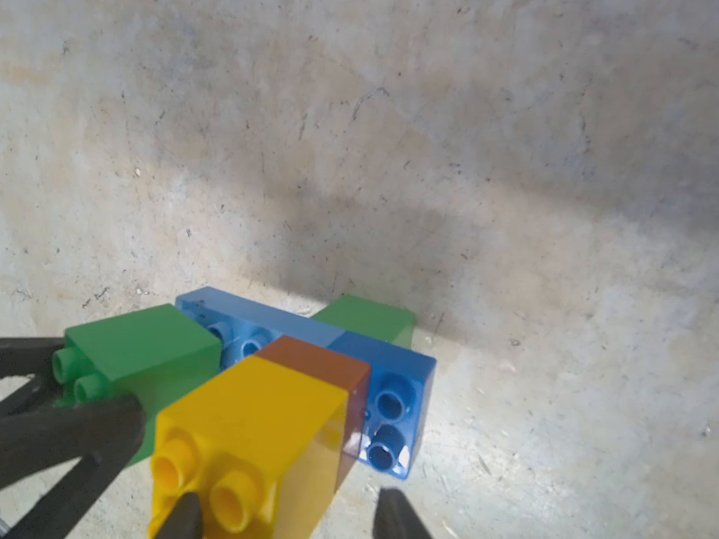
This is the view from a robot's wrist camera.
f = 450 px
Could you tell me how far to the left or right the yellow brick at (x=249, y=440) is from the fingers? It's 1.0 cm left.
